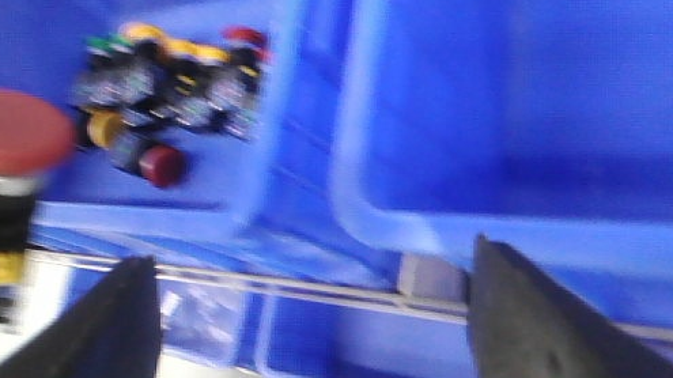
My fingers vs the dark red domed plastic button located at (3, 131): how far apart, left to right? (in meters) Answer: 0.093 m left
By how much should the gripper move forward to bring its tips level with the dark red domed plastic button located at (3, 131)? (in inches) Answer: 3.5 in
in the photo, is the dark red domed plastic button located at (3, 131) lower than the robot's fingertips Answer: no
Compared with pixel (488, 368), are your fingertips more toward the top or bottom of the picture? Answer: top
